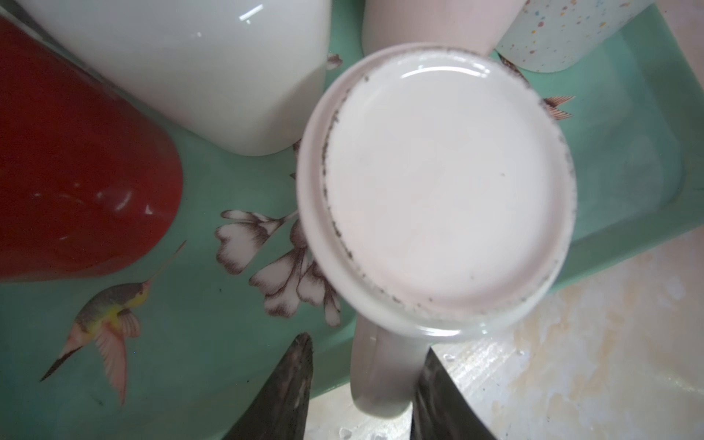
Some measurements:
the green tray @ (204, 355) depth from viewpoint - 12.6 centimetres
the white mug @ (392, 135) depth from viewpoint - 6.5 centimetres
planar fingertip move to the white mug @ (392, 135) - right 1.0 centimetres, then up 7.6 centimetres
